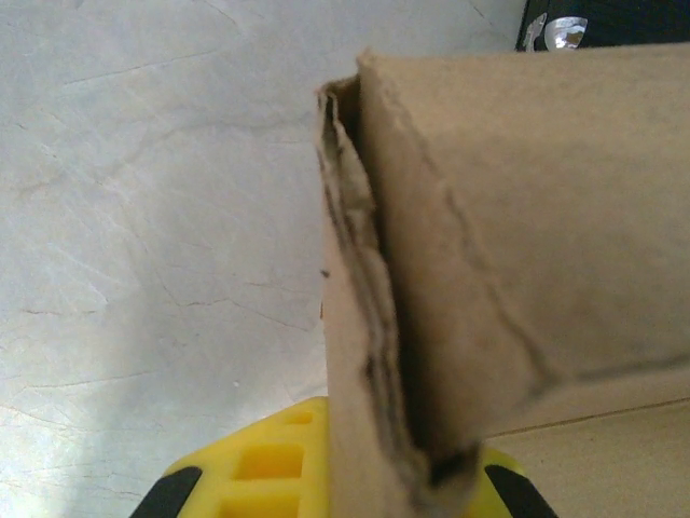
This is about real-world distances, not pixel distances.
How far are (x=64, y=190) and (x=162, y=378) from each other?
0.471 ft

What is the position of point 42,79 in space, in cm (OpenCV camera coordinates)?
(-19.2, -11.8, 27.2)

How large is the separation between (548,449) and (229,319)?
21.1 centimetres

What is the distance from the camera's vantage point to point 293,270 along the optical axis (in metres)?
0.295

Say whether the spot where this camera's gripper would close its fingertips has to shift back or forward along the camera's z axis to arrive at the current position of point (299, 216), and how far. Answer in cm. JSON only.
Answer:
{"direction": "forward", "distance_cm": 19.8}

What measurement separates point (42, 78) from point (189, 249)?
0.144m

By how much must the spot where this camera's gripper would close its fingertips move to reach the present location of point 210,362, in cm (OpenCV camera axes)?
(-9.1, 3.7, 20.6)

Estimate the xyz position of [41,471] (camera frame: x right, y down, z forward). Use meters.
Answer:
(-0.213, 0.151, 0.300)

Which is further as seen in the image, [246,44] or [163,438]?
[163,438]

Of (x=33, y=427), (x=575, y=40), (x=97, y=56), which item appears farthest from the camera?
(x=33, y=427)

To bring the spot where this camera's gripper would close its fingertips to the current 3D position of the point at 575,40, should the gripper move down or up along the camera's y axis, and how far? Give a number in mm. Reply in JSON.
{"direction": "up", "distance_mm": 153}

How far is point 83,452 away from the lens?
0.300m

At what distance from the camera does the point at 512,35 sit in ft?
0.935

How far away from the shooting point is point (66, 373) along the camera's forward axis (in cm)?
29.4

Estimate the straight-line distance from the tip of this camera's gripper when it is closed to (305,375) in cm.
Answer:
21.7

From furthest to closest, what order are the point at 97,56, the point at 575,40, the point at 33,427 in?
the point at 33,427 → the point at 97,56 → the point at 575,40

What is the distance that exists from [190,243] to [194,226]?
0.012 meters

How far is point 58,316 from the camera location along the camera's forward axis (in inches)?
11.38

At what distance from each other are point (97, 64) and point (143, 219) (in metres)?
0.104

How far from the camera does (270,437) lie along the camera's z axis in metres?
0.073

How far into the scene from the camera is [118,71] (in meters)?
0.274

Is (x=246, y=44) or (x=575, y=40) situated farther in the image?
(x=246, y=44)

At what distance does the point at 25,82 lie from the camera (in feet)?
0.891

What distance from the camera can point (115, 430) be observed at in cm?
30.0

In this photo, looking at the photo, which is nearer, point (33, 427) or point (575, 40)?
point (575, 40)

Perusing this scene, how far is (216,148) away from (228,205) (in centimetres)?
3.9

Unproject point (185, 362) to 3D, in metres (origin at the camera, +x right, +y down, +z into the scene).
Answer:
(-0.108, 0.072, 0.297)
